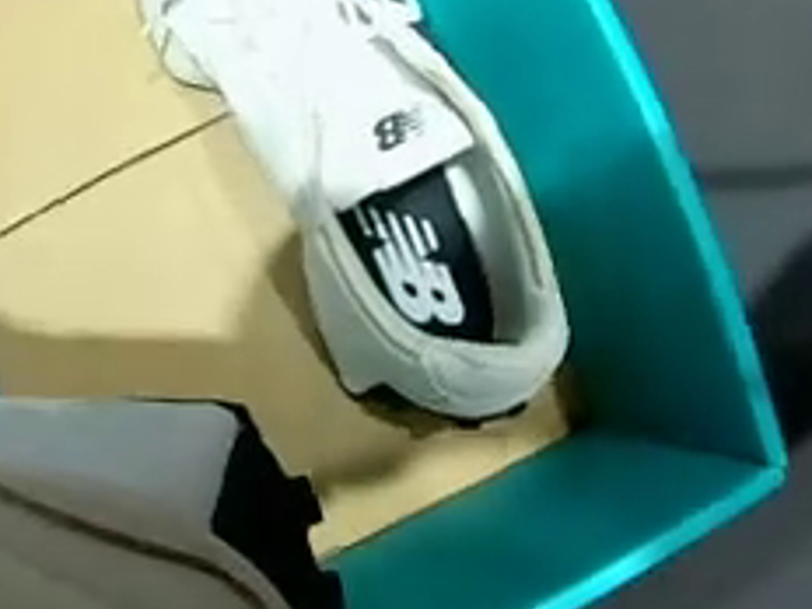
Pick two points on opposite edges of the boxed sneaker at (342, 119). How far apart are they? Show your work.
Physical span ≈ 7.4 cm
Edges: (261, 164), (446, 63)
Apparent span = √((446 - 261)² + (164 - 63)²) = 211 px
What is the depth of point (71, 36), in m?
0.313
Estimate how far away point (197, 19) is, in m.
0.256
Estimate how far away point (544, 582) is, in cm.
24.1
